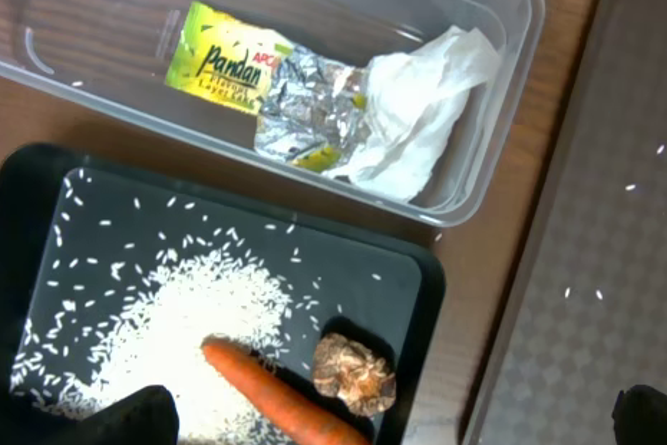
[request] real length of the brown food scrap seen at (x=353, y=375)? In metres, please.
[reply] Roughly 0.061 m at its longest.
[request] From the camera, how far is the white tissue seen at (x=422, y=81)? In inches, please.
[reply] Close to 11.1 in.
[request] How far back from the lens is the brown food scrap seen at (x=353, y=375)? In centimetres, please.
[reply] Estimated at 30.5 cm.
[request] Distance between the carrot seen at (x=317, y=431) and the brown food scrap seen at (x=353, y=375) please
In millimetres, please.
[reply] I get 42 mm.
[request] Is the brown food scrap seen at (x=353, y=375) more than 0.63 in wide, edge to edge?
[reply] yes
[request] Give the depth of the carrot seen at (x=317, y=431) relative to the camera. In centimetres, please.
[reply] That's 30.1 cm.
